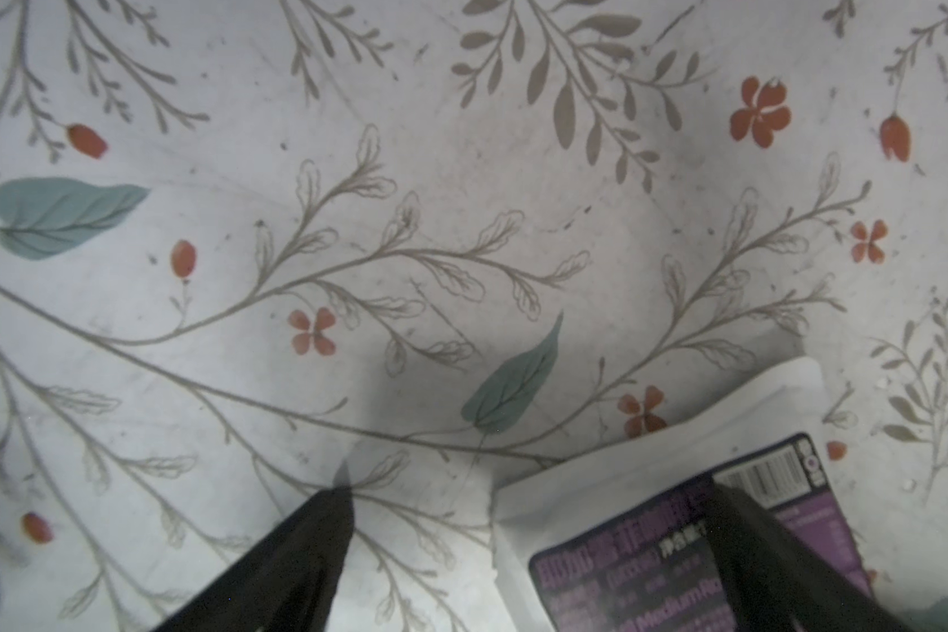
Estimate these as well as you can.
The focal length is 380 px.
Query: distance from fingertips to the purple label at <665, 583>? A rough figure will do.
Result: 4 centimeters.
